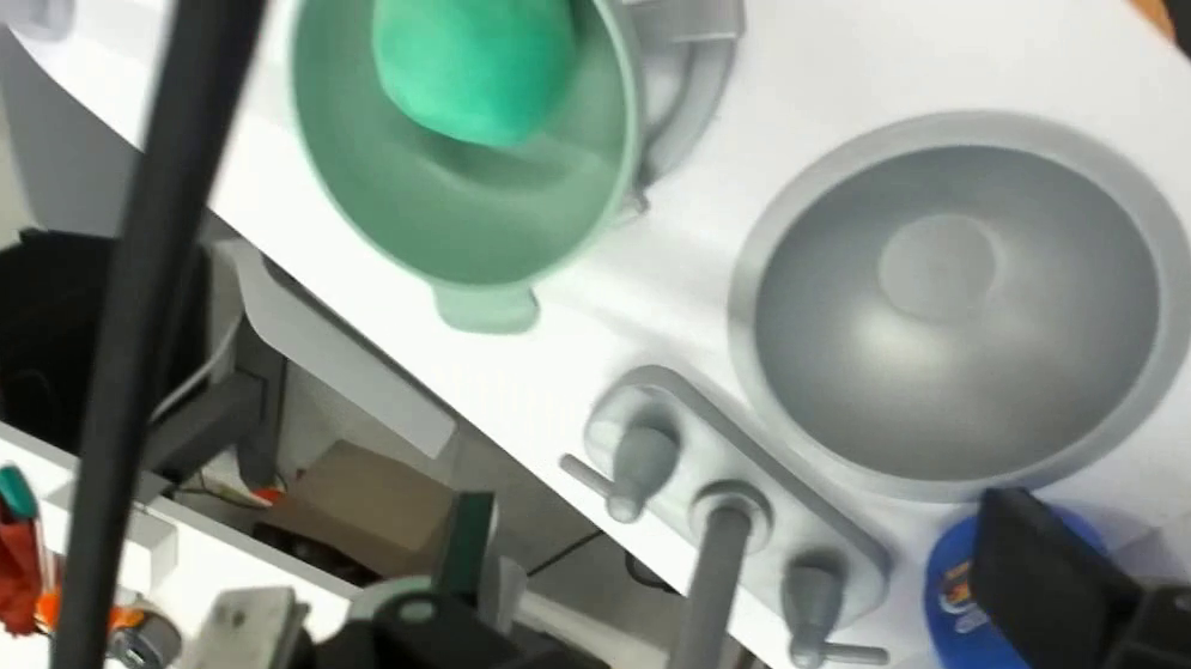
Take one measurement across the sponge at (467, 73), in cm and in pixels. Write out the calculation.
Actual size ≈ 5.8 cm
Endpoints: (377, 73), (570, 73)
Size in the image = 570 - 377 = 193 px
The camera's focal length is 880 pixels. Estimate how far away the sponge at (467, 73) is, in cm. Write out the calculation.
Depth = focal length · actual size / size in the image = 880 · 5.8 / 193 = 26.4 cm
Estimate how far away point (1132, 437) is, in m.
0.340
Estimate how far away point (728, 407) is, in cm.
38.9
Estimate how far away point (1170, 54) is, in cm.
27.6
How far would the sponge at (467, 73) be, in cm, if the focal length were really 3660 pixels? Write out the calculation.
Depth = focal length · actual size / size in the image = 3660 · 5.8 / 193 = 110.0 cm
